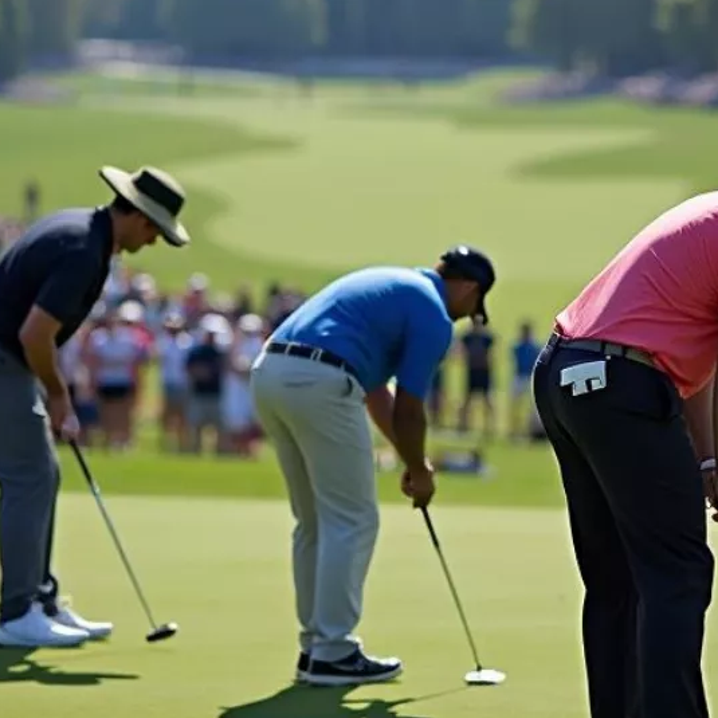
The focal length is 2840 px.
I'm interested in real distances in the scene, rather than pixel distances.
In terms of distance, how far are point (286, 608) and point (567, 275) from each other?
50.5m

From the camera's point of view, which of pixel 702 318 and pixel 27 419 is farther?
pixel 27 419

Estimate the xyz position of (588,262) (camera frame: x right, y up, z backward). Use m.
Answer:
(5.28, 2.23, -65.56)

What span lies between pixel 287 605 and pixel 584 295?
15.6 ft

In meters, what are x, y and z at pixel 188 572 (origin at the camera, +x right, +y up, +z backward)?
(-0.84, -1.04, -14.01)

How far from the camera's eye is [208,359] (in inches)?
1196

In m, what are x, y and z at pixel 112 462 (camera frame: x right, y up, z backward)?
(-2.09, -0.87, -24.08)

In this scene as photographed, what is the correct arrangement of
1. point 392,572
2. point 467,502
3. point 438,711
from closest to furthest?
1. point 438,711
2. point 392,572
3. point 467,502

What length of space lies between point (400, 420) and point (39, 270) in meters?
1.77

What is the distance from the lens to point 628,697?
8.16m

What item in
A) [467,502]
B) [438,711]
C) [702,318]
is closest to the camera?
[702,318]

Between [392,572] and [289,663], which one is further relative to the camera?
[392,572]

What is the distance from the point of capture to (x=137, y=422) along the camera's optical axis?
118ft

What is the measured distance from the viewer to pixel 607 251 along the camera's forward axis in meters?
67.8

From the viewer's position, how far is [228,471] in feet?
77.7

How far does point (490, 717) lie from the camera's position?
9.53 meters

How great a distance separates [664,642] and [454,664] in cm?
295

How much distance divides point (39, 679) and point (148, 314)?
27460 millimetres

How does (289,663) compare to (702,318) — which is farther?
(289,663)

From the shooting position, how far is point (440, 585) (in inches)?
526

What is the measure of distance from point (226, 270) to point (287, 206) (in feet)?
54.1

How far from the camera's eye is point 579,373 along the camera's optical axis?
7887 millimetres

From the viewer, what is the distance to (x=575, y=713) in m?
9.57
